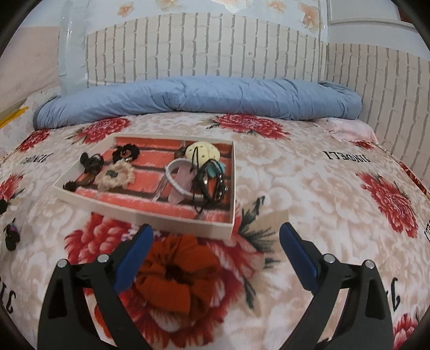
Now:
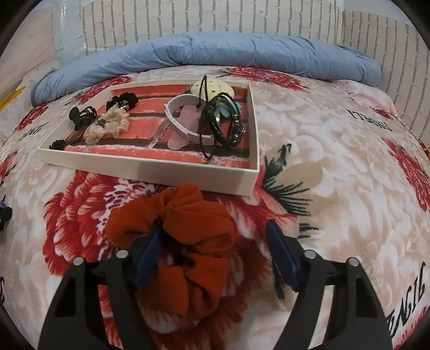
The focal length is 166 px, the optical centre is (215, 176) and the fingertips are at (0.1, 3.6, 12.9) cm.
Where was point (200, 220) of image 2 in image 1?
[194, 257]
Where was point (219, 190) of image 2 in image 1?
[207, 237]
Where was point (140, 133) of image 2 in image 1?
[145, 187]
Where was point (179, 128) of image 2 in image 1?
[177, 189]
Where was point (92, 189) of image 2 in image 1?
[110, 230]
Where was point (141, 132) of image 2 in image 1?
[146, 185]
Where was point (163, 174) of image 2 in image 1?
[167, 225]
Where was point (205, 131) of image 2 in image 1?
[197, 191]
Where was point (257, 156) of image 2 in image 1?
[233, 212]
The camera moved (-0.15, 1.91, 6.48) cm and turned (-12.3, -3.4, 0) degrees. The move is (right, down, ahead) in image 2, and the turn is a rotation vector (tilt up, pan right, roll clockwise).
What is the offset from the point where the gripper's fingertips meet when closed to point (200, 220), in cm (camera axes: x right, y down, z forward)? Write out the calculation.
Same point in image 1: (194, 257)
Lens distortion: small
Corrected for the turn = (194, 257) rotated by (12.3, 3.4, 0) degrees = (205, 216)
Disparity in x = 205 - 200 = 5 px, too small to triangulate
Depth by eye ≈ 9.6 cm
Right of the camera = (x - centre x) × depth / focal length = (200 - 215) × 9.6 / 166 = -0.9 cm
Down from the camera = (y - centre y) × depth / focal length = (220 - 176) × 9.6 / 166 = 2.5 cm
Offset = (right, down, depth) - fingertips = (-0.9, 2.5, 9.6) - (0.1, 3.6, 12.9) = (-1.0, -1.1, -3.3) cm
Between the fingers? no
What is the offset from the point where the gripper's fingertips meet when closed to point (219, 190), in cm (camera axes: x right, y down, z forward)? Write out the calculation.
Same point in image 1: (207, 237)
Lens distortion: small
Corrected for the turn = (207, 237) rotated by (12.3, 3.4, 0) degrees = (217, 199)
Disparity in y = 199 - 190 = 9 px, too small to triangulate
Depth by eye ≈ 14.5 cm
Right of the camera = (x - centre x) × depth / focal length = (219 - 215) × 14.5 / 166 = 0.3 cm
Down from the camera = (y - centre y) × depth / focal length = (190 - 176) × 14.5 / 166 = 1.2 cm
Offset = (right, down, depth) - fingertips = (0.3, 1.2, 14.5) - (0.1, 3.6, 12.9) = (0.2, -2.4, 1.6) cm
Between the fingers? no
